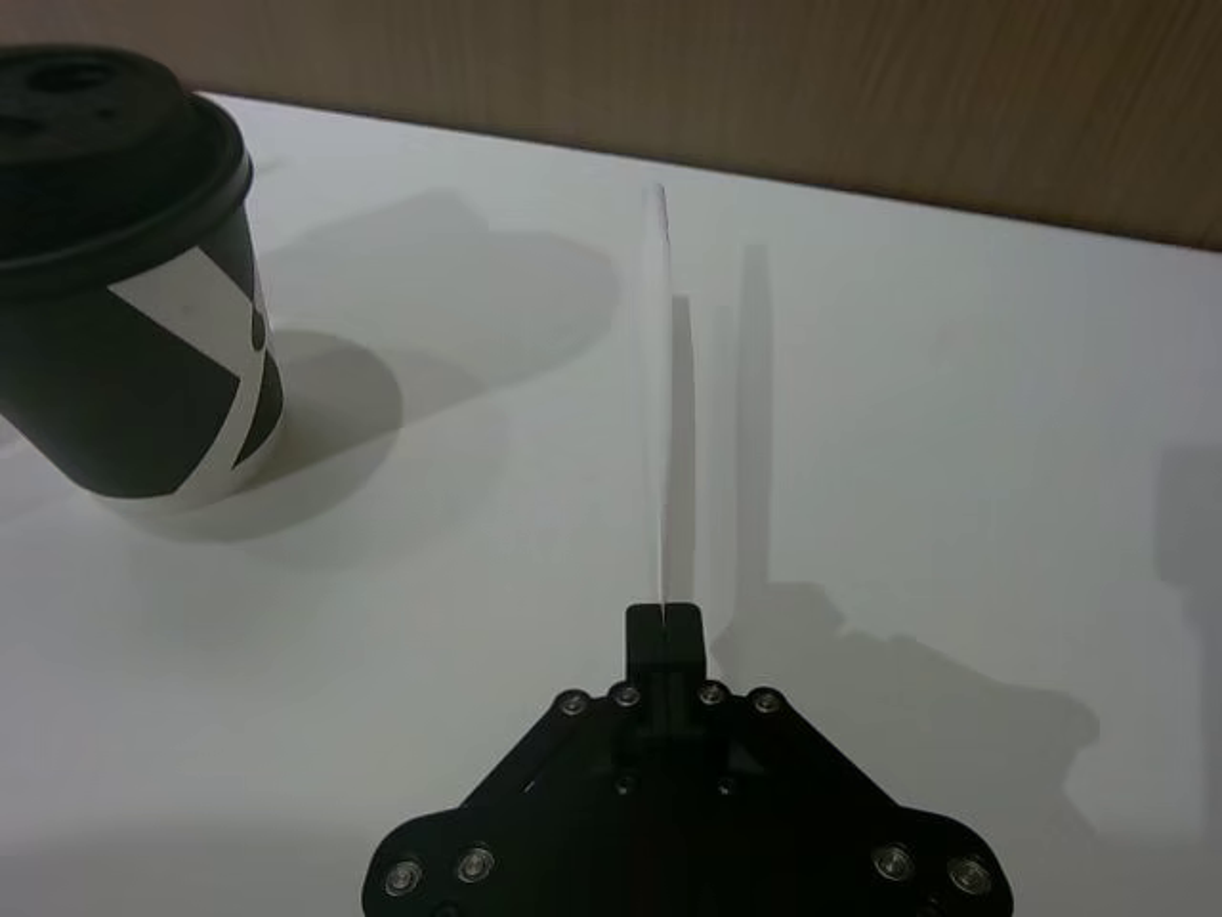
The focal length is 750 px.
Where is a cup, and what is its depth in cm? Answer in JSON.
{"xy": [138, 363], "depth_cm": 17.4}
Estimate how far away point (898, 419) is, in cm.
24.1
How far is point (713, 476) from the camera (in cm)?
22.3
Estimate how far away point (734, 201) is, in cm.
32.0
